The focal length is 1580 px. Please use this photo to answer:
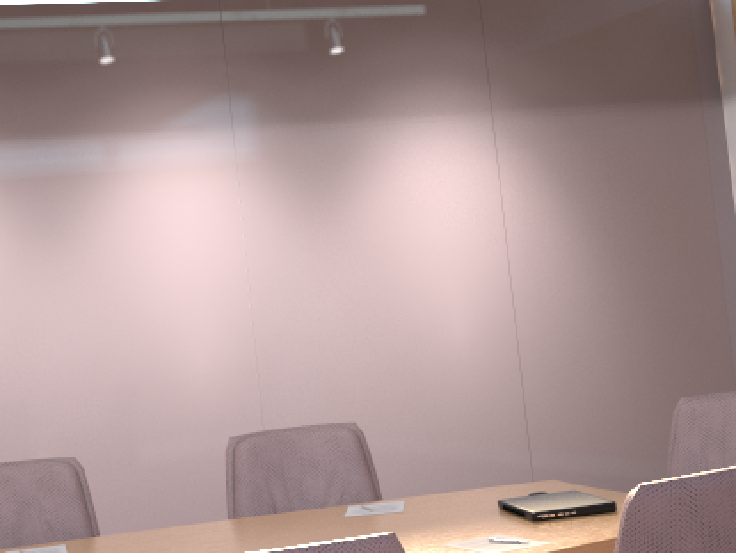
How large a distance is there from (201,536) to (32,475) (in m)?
0.90

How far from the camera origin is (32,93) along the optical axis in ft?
25.8

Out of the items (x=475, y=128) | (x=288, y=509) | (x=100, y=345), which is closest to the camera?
(x=288, y=509)

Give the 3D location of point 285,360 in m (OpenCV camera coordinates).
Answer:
(-0.44, 0.44, 8.34)

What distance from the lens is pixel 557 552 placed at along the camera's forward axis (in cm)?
363

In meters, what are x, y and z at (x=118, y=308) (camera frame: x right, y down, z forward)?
(-1.27, 0.16, 7.98)

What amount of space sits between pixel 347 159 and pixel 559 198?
1317 millimetres

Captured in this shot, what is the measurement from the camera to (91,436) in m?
7.89

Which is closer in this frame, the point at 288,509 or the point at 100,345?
the point at 288,509

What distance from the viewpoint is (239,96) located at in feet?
27.3

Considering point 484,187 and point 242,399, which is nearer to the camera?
point 242,399

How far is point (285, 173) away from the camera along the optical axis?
8.40 m

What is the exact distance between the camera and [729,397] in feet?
16.6

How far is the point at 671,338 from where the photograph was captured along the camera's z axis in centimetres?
932

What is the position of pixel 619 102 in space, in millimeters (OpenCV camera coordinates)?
(1457, -1016, 9276)

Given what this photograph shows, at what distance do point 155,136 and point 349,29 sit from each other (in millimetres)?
1274

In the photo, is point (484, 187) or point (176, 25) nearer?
point (176, 25)

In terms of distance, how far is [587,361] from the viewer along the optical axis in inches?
358

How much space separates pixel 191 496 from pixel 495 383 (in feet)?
6.09

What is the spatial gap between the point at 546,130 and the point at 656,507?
6.10 meters

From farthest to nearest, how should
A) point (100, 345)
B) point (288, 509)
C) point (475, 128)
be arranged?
point (475, 128) → point (100, 345) → point (288, 509)

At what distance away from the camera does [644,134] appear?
9.33 m

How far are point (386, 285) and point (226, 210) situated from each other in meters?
0.99
